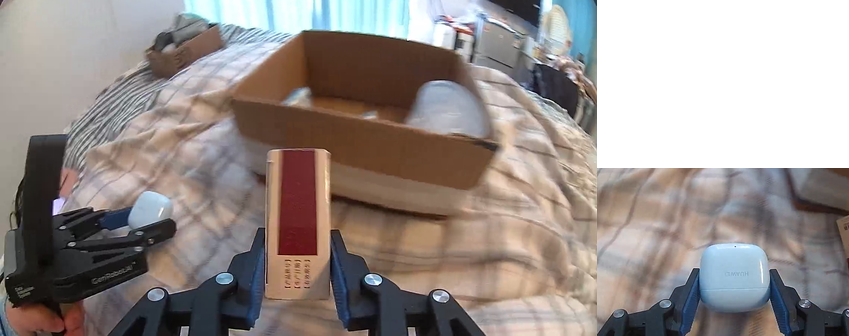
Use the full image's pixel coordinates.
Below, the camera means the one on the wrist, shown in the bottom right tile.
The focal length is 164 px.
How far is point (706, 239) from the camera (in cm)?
16.4
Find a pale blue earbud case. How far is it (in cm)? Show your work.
Position in the image: (734, 275)
Edges: (698, 277), (770, 277)
Span in pixels = 770 − 698 = 72 px
Actual span ≈ 4.7 cm
Distance = focal length × actual span ÷ span in pixels = 164 × 4.7 ÷ 72 = 10.7 cm
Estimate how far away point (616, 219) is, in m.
0.14
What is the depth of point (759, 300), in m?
0.09
